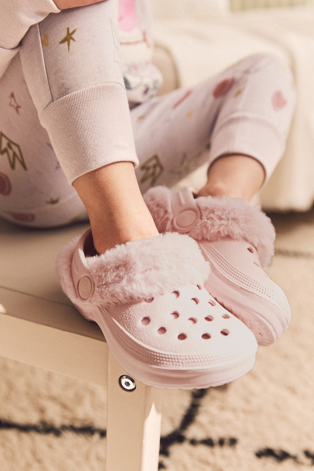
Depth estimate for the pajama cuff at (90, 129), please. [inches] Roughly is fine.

Roughly 21 inches from the viewpoint.

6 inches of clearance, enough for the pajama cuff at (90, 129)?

yes

